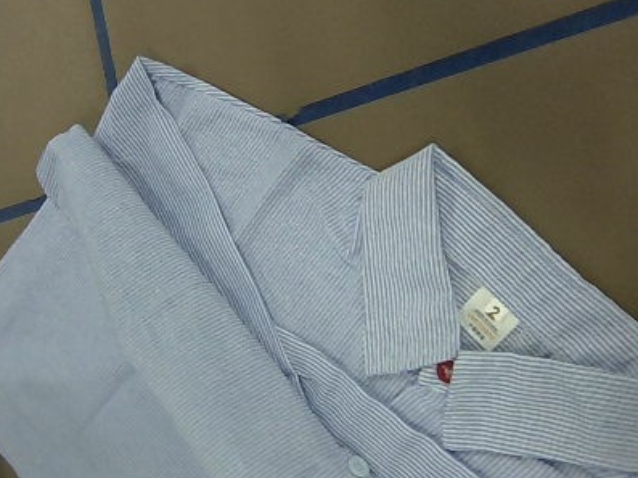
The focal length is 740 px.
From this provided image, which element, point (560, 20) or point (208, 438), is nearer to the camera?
point (560, 20)

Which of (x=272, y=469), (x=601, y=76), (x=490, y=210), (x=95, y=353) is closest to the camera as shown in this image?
(x=601, y=76)

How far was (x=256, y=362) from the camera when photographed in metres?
0.43

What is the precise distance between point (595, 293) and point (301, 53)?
8.07 inches

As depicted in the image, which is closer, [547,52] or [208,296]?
[547,52]

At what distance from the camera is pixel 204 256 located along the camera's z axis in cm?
45.6

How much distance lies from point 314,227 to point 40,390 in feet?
0.82

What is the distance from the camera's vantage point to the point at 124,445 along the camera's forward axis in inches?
19.35

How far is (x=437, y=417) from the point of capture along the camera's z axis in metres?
0.39

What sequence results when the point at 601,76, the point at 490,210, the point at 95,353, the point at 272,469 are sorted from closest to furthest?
the point at 601,76, the point at 490,210, the point at 272,469, the point at 95,353

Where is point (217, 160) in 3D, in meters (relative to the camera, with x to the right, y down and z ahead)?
(-0.062, -0.048, 0.452)

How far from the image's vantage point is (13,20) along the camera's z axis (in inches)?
21.32

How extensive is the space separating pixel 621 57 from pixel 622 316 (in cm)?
11.9

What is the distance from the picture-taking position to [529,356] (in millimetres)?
367

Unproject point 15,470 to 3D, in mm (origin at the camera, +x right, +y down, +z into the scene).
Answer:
(-225, 172, 545)

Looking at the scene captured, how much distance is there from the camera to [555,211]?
0.36 meters

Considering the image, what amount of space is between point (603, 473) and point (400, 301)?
12.6 centimetres

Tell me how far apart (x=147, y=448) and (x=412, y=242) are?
8.92 inches

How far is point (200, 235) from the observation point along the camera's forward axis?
45.8cm

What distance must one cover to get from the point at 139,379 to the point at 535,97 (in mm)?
299

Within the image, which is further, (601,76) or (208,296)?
(208,296)

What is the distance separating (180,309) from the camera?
44.5cm

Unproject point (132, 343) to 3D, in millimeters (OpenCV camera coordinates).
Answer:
(-115, 65, 457)
